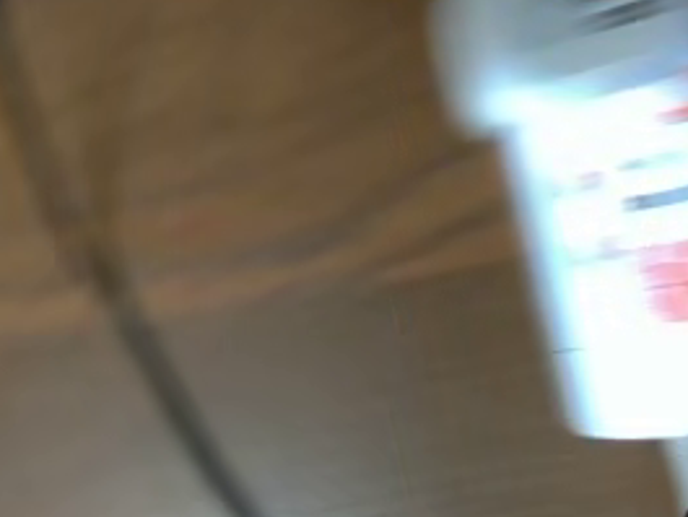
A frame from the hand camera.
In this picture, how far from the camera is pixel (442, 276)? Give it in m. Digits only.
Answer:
0.303
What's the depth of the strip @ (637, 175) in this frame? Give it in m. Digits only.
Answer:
0.274
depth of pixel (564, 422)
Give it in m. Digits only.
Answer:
0.299
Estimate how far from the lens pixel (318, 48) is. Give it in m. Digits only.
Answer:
0.309
